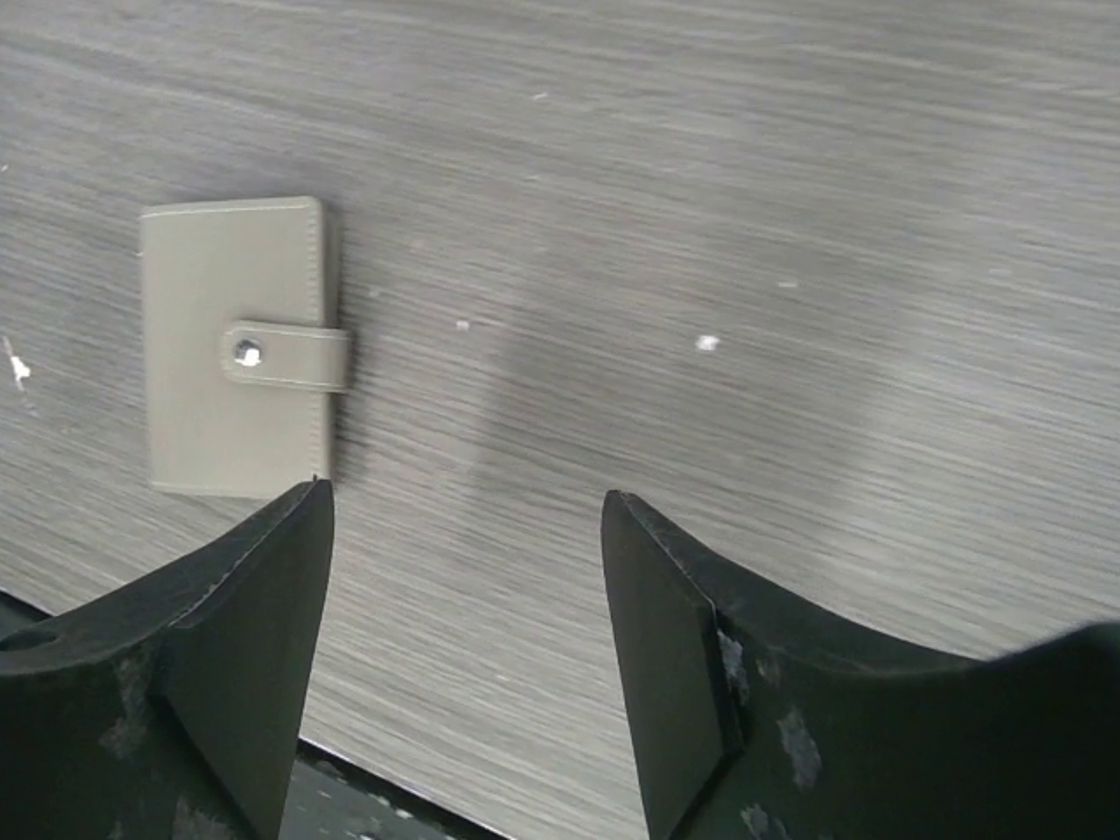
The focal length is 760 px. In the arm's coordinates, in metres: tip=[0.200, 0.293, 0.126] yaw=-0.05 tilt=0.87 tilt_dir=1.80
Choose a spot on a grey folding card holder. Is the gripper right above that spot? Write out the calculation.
Grey folding card holder: at (245, 342)
Spot straight below the gripper: (571, 457)
Gap right in the picture: about -0.113 m
Gap up in the picture: about 0.039 m
Picture right, in the arm's axes = (cos(yaw), sin(yaw)) = (cos(-0.05), sin(-0.05)) = (0.999, -0.050)
Picture up, in the arm's axes = (-sin(yaw), cos(yaw)) = (0.050, 0.999)
Move = gap right * picture right + gap up * picture up = -0.113 * (0.999, -0.050) + 0.039 * (0.050, 0.999) = (-0.111, 0.045) m
New position = tip + move = (0.200, 0.293) + (-0.111, 0.045) = (0.089, 0.338) m
Length of the move = sqrt((-0.111)^2 + 0.045^2) = 0.120 m
Lined up (within 0.02 m)? 0.120 >= 0.02, so no
